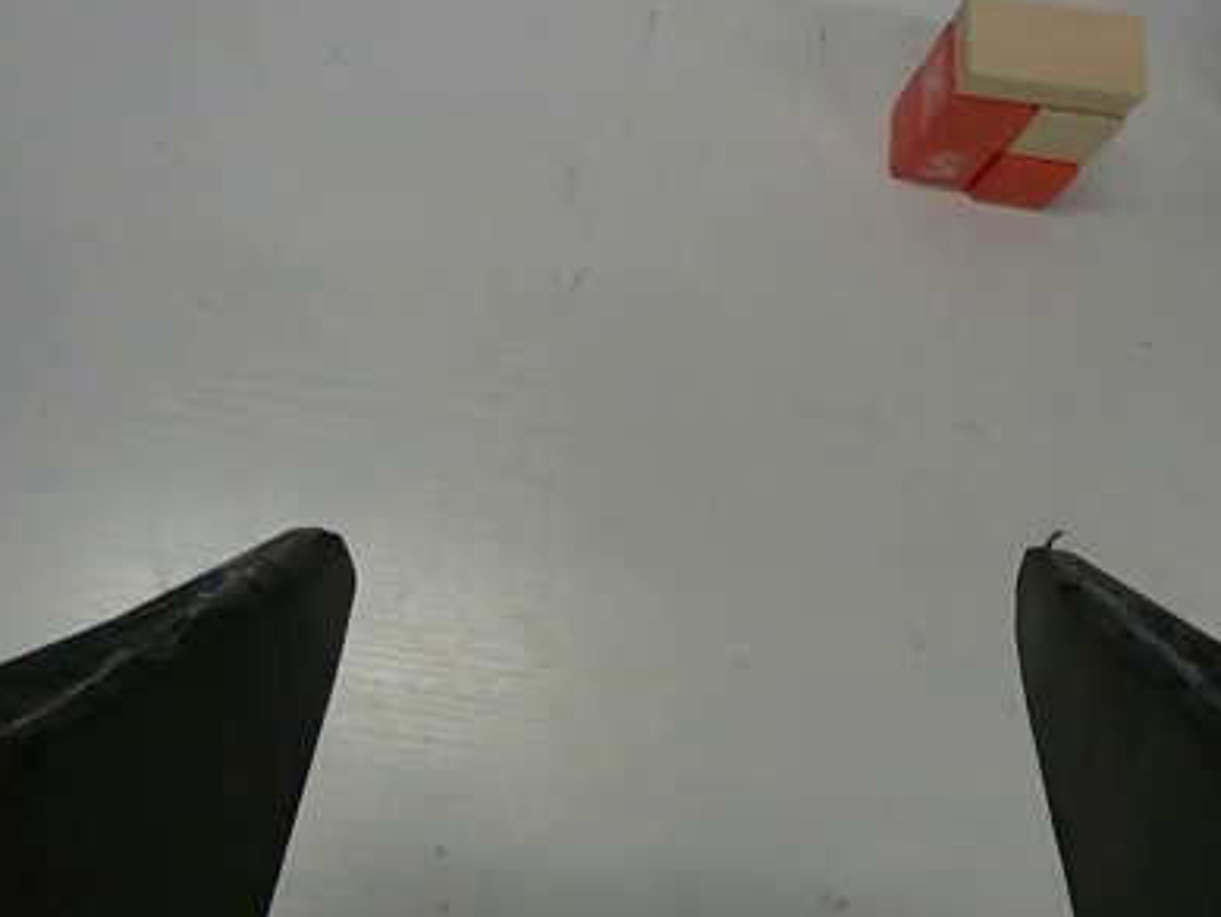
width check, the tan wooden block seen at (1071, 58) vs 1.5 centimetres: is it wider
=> Yep.
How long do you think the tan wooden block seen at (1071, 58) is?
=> 6.0 centimetres.
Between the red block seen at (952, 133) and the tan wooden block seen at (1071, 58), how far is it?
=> 4.6 centimetres.
